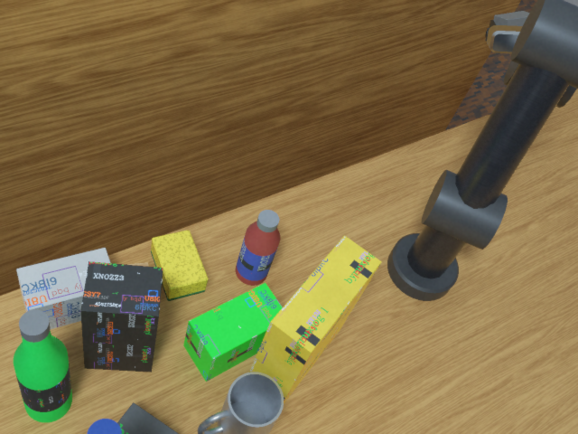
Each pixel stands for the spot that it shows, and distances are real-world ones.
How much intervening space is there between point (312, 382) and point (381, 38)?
915 millimetres

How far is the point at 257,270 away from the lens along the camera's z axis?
1.043 metres

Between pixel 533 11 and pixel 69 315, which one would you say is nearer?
pixel 533 11

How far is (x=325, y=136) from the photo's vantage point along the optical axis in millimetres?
1853

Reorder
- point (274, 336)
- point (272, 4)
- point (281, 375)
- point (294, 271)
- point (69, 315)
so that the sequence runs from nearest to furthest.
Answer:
point (274, 336)
point (281, 375)
point (69, 315)
point (294, 271)
point (272, 4)

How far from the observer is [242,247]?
3.380ft

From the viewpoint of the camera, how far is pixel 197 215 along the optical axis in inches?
71.53

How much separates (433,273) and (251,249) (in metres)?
0.304

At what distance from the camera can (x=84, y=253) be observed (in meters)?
0.967

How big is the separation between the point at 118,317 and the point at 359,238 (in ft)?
1.580

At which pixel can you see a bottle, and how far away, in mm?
(42, 369), 779 mm

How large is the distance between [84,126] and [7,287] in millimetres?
515

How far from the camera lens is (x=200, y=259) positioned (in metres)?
1.087

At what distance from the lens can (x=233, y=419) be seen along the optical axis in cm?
85.9

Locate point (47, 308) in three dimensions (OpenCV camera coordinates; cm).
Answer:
(-32.0, 12.1, 92.1)

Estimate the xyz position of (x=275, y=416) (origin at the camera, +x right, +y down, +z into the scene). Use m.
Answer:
(-0.016, 0.247, 0.862)

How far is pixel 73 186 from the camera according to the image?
1.440 meters

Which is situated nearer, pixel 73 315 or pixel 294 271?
pixel 73 315
